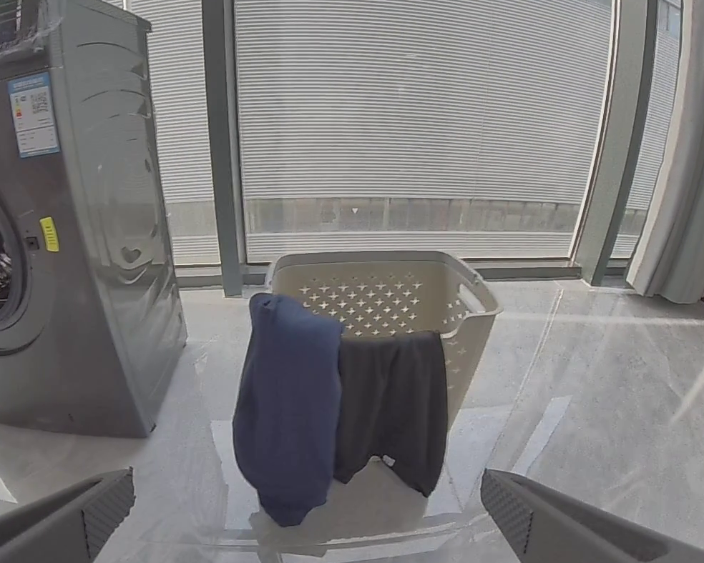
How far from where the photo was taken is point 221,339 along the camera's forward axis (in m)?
1.031

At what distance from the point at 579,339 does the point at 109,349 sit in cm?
132.5

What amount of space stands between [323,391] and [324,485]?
20.0 cm

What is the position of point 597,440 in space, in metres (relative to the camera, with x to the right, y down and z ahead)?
(0.592, 0.369, 0.770)

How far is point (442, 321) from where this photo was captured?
798 mm

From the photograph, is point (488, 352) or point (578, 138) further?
point (578, 138)

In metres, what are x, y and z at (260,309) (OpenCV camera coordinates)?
(-0.126, 0.039, 0.504)

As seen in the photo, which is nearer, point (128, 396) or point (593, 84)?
point (128, 396)

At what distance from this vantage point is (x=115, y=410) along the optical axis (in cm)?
62.0

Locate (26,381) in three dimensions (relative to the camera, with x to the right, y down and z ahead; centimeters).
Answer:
(-64.7, 20.4, 55.9)

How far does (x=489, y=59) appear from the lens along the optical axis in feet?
3.849

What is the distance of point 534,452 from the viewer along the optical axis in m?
0.744

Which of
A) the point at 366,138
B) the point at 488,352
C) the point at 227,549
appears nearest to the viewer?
the point at 227,549

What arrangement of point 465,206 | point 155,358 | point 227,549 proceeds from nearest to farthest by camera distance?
point 227,549 → point 155,358 → point 465,206

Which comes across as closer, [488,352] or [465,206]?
[488,352]

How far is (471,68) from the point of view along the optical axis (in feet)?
3.874

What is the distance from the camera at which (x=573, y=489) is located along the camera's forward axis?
2.148 ft

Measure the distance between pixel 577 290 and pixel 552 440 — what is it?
0.904m

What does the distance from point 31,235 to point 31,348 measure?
240mm

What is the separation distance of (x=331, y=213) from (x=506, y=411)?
0.873m

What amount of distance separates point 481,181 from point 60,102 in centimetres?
135.8

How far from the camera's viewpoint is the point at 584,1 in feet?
3.616

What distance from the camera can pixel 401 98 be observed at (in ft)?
3.918
